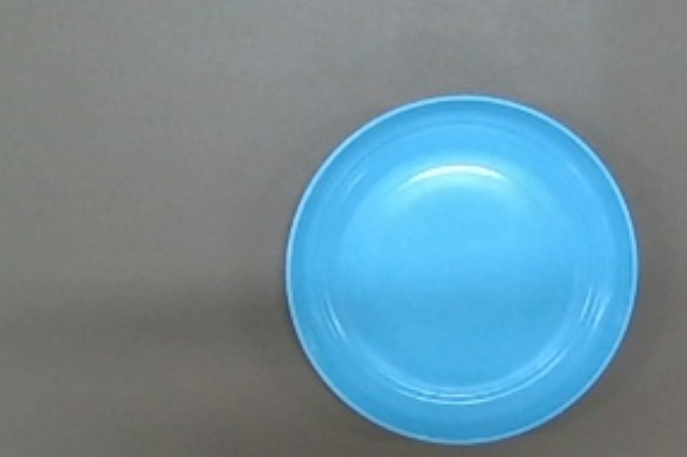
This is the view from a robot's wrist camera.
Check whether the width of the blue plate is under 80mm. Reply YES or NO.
NO
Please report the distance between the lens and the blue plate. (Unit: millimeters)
538
